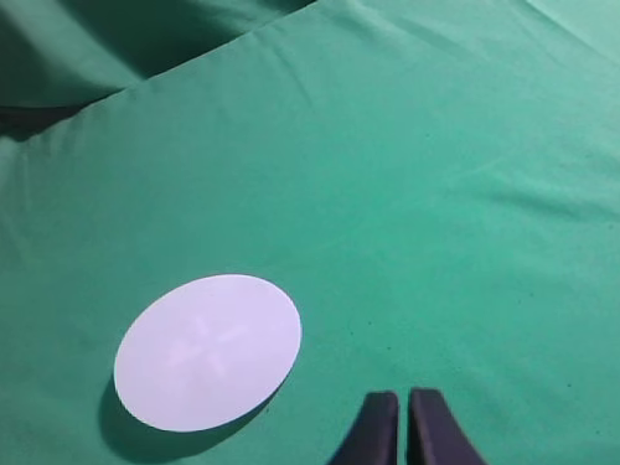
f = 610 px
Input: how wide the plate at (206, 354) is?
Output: about 117 mm
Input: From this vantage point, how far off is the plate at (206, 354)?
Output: about 387 mm
